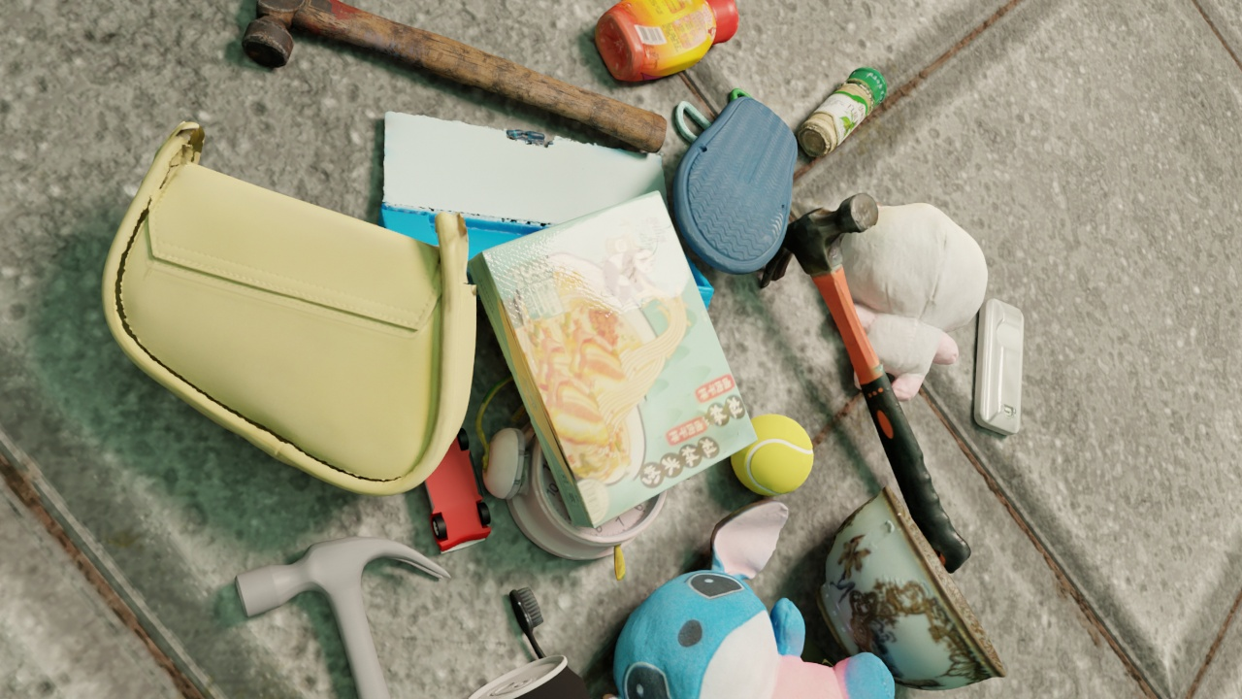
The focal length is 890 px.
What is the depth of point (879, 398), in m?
0.736
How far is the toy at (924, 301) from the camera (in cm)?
79.9
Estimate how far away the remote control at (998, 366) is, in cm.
87.0
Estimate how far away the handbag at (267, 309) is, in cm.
55.9
